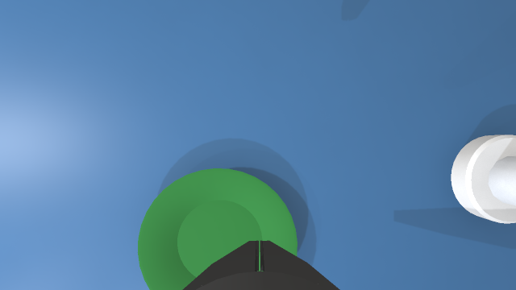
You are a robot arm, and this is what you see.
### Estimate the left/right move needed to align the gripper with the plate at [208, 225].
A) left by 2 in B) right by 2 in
A)

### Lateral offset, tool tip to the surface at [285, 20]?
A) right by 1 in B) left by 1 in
A)

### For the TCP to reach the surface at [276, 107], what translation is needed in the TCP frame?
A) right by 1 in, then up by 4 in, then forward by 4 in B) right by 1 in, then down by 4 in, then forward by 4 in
A)

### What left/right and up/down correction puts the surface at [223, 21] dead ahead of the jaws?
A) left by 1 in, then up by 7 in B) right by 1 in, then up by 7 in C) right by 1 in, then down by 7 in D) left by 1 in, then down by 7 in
A)

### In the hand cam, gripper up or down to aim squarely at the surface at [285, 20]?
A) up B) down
A)

